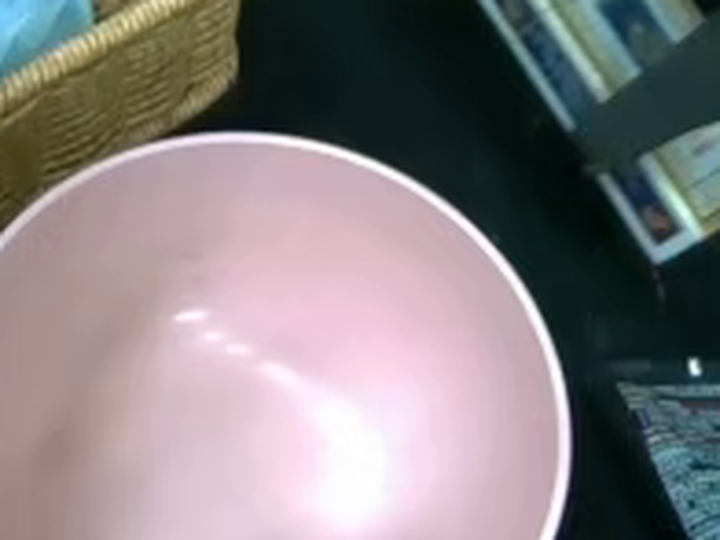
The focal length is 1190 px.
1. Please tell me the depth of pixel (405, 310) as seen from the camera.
32.9 cm
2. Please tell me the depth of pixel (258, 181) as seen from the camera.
31.7 cm
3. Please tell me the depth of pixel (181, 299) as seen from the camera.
33.4 cm
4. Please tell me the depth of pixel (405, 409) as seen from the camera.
33.3 cm
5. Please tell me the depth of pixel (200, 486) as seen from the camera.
32.4 cm
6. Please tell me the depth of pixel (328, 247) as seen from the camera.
32.9 cm
